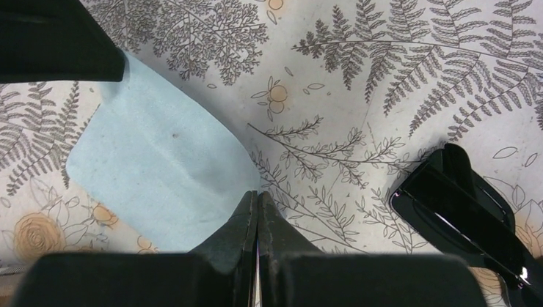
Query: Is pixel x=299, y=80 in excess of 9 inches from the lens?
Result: no
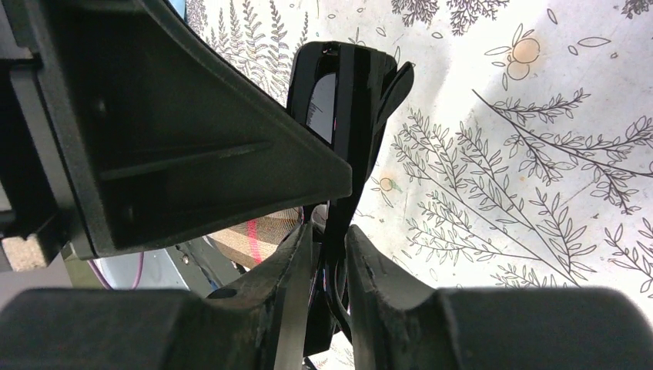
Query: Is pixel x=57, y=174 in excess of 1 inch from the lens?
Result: yes
